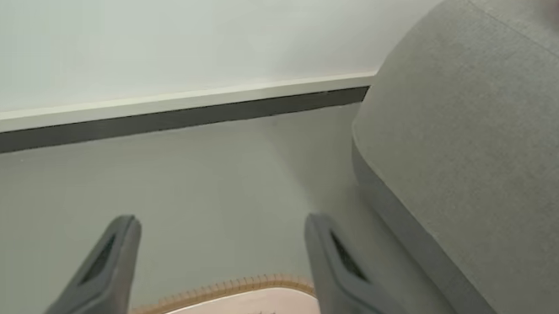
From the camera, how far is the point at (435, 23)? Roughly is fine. 20 inches
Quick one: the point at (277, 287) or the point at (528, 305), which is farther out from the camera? the point at (528, 305)
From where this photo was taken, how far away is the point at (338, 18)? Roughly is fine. 29 inches
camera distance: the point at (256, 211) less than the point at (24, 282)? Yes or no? no
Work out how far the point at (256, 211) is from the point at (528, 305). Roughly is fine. 13 inches
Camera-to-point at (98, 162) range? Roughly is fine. 24 inches
